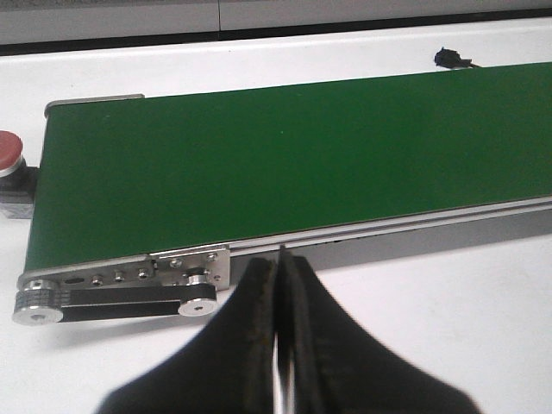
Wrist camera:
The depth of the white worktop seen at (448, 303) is 13.5 inches.
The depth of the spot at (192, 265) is 11.5 inches.
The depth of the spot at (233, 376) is 2.5 inches.
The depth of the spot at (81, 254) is 10.9 inches.
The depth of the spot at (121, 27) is 19.5 inches.
